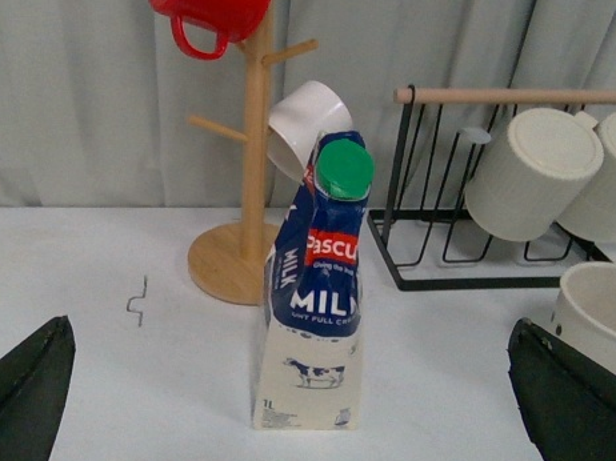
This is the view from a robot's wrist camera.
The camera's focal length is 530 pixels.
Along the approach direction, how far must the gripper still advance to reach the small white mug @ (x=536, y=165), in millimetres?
301 millimeters
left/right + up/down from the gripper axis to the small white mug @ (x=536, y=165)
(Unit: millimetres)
231 millimeters right, then 108 millimeters down
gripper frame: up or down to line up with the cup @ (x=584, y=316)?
down
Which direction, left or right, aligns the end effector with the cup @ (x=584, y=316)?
right
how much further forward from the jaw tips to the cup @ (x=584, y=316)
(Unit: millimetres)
196 millimeters
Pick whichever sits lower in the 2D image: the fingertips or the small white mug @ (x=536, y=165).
the fingertips
